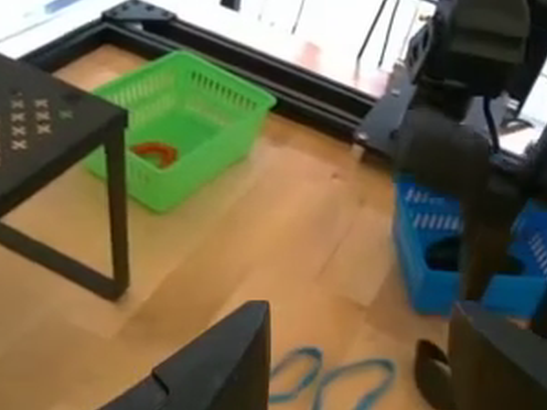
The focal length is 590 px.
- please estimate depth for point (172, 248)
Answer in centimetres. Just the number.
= 45.9
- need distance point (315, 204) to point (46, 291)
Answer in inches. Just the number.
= 9.1
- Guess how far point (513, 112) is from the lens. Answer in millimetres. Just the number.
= 671
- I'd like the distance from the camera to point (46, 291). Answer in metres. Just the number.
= 0.410
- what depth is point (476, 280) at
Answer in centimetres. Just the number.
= 31.0
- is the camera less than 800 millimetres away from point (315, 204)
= yes
